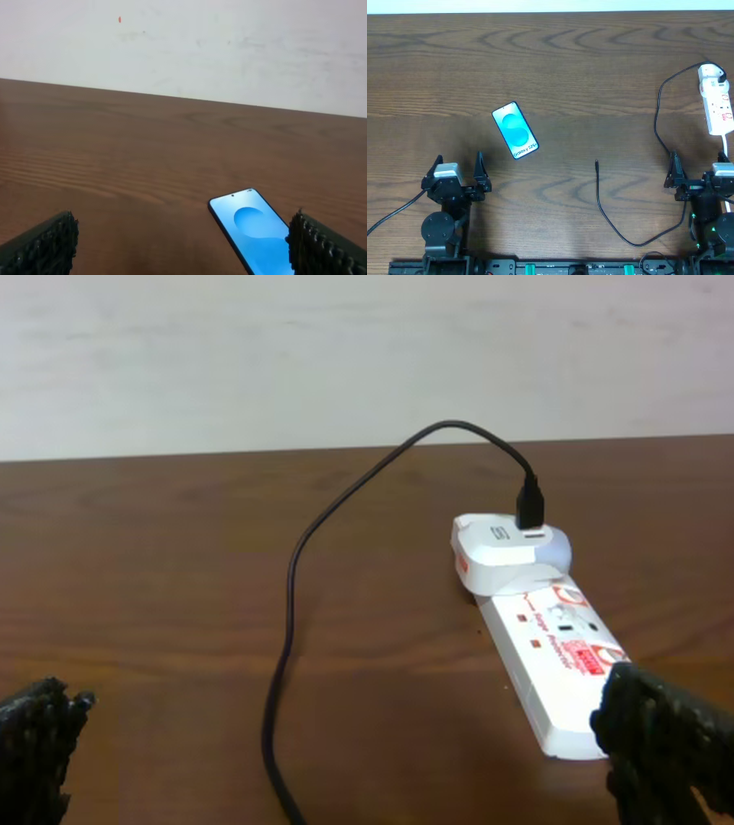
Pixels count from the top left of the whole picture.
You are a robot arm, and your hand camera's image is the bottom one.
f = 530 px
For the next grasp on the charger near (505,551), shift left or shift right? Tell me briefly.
Looks like right.
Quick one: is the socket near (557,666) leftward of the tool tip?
no
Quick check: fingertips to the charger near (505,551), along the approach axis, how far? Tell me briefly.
Estimated 8.8 inches.
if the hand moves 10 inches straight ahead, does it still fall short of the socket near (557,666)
no
